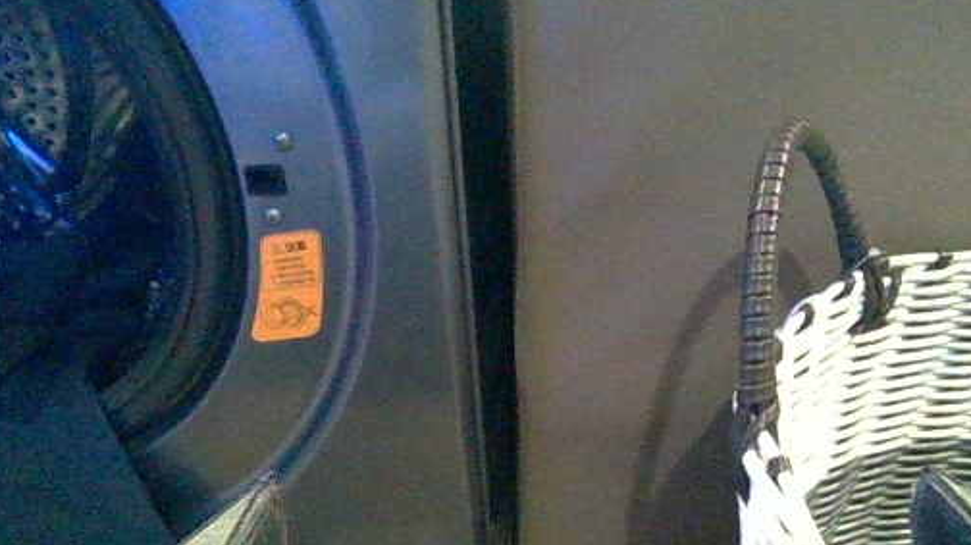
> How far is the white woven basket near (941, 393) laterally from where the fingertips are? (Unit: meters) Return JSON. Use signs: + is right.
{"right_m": 0.222}
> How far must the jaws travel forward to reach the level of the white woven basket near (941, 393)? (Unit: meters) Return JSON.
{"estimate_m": 0.265}
